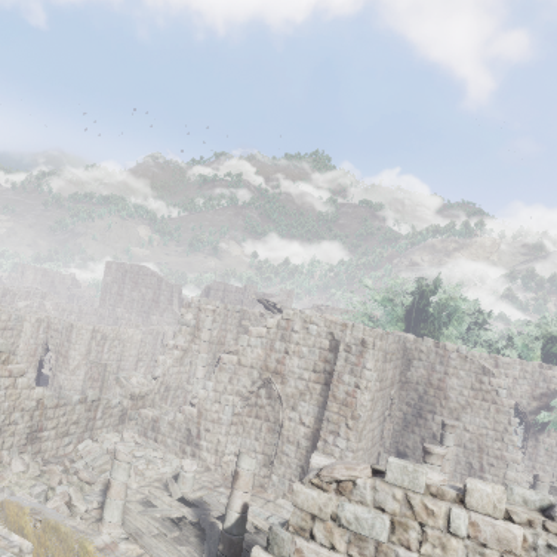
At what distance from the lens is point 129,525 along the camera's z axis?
1305 cm

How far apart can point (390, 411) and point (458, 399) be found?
3458 mm

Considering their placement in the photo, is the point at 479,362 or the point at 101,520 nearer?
the point at 101,520

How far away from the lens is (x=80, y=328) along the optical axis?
28.6 m

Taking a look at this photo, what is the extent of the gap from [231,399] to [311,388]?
10.9 ft

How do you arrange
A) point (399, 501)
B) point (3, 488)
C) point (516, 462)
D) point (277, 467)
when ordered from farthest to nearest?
point (516, 462)
point (277, 467)
point (3, 488)
point (399, 501)

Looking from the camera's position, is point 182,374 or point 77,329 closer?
point 182,374

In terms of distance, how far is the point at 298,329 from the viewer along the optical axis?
18.6 m

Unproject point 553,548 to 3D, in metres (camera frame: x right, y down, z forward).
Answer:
(3.40, 3.45, 6.58)

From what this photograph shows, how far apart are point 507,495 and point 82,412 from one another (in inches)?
608

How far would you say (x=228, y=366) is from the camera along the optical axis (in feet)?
63.5

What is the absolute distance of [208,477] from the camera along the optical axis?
59.4ft

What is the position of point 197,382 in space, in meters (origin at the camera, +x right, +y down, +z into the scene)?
(-4.40, 5.66, 24.77)

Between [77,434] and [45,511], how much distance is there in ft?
27.0

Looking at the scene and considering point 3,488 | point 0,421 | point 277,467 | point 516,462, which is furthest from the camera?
point 516,462

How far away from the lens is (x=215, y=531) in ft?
43.4

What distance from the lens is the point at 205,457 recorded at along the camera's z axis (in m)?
19.1

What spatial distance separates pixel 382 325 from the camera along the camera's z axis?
3958 centimetres

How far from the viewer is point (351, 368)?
17292 millimetres

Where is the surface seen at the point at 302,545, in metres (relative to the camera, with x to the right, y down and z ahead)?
(0.35, 4.32, 7.66)

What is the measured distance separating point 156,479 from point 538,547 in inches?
530

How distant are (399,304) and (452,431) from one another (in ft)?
68.7

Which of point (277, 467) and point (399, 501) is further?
point (277, 467)
